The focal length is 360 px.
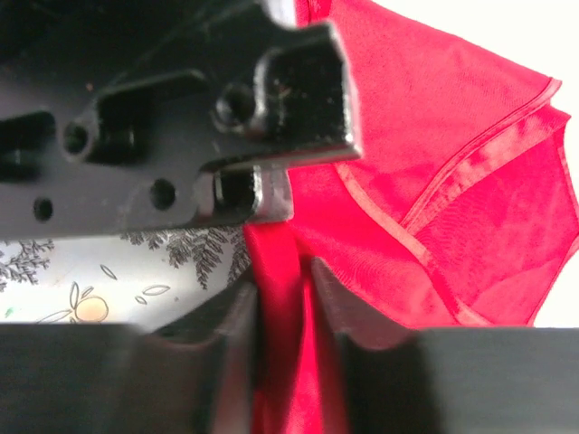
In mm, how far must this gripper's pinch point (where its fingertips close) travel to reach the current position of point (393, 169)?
92

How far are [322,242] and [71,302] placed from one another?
109mm

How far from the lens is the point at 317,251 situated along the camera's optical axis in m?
0.173

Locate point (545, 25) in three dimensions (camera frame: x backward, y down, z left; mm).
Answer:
(-242, -135, -176)

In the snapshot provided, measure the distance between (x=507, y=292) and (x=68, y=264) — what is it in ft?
0.920

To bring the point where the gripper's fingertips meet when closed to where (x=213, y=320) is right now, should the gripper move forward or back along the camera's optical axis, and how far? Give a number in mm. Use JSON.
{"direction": "back", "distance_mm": 66}

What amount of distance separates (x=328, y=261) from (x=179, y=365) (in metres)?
0.137

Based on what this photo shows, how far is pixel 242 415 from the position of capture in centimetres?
8.7

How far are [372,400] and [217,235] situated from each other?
0.330ft

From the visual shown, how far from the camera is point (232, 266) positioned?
14.8cm

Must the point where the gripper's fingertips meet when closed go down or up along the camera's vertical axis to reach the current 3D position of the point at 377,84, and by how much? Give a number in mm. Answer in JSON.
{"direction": "up", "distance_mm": 88}

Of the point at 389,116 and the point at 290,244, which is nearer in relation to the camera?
the point at 290,244

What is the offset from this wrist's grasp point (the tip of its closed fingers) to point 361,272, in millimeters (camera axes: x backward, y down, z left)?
(-45, 9, -40)

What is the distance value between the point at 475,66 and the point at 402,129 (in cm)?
7.1

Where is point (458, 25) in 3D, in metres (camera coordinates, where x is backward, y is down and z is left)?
(-0.198, -0.110, -0.095)

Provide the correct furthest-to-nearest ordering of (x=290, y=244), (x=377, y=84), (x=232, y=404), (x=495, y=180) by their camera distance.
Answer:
(x=495, y=180), (x=377, y=84), (x=290, y=244), (x=232, y=404)

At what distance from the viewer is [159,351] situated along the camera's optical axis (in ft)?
0.138

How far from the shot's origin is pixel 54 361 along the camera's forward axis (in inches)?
1.28

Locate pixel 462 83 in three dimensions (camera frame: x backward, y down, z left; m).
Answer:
(-0.208, -0.081, -0.102)

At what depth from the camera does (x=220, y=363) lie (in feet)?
0.202

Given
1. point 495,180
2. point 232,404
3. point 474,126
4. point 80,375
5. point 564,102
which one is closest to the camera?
point 80,375

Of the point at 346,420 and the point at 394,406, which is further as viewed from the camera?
the point at 346,420

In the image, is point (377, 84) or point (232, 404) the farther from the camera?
point (377, 84)

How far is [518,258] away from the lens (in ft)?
0.868

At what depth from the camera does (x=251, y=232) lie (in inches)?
4.86

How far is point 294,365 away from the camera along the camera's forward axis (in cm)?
13.5
